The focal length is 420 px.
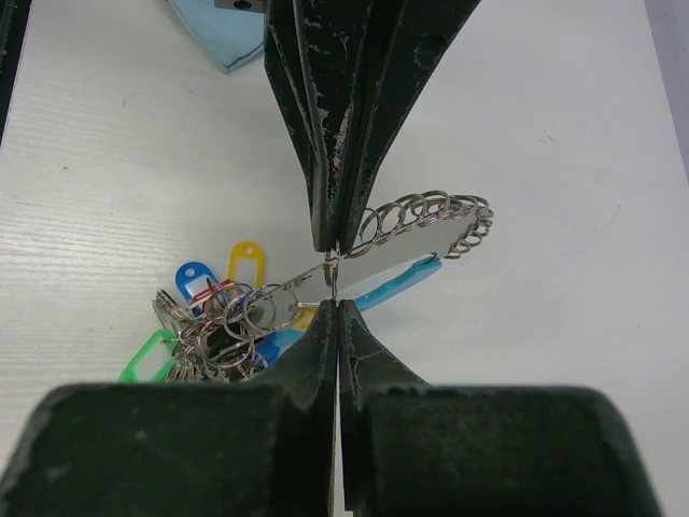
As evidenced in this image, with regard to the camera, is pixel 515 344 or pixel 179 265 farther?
pixel 515 344

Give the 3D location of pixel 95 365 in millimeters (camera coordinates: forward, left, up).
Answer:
(230, 138, -58)

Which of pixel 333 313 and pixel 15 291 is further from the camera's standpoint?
pixel 15 291

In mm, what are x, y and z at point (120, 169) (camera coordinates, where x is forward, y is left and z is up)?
(260, 140, 56)

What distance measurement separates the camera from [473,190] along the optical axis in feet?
1.230

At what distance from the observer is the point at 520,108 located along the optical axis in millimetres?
429

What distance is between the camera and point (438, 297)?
332 millimetres

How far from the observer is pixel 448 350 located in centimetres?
32.4

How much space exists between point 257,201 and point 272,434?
270mm

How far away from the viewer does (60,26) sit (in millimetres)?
267

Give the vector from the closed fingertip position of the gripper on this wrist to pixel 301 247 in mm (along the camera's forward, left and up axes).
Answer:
(147, 28, 26)

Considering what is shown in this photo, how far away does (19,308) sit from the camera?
0.223 metres

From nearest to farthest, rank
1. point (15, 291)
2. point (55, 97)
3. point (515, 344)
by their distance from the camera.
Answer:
point (15, 291) → point (55, 97) → point (515, 344)

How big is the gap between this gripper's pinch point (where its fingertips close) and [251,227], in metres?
0.154

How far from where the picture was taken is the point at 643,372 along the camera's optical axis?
1.339 feet

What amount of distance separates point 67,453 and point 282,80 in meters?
0.148

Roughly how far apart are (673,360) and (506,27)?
39.4 cm

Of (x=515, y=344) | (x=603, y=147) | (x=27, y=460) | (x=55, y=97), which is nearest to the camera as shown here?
(x=27, y=460)

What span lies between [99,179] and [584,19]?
0.582 metres

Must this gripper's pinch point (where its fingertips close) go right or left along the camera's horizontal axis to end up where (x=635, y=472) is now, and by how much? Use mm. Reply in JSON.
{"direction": "right", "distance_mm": 23}

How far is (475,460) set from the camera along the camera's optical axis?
30 mm

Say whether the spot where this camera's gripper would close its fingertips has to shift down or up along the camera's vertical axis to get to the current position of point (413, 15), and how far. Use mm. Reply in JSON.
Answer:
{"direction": "up", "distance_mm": 75}

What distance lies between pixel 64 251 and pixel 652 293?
0.533m

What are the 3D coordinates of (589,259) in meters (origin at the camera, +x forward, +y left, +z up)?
(0.416, -0.244, 0.001)

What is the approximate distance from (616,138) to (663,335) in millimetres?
228

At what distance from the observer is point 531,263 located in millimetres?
382

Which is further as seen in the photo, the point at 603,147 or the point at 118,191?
the point at 603,147
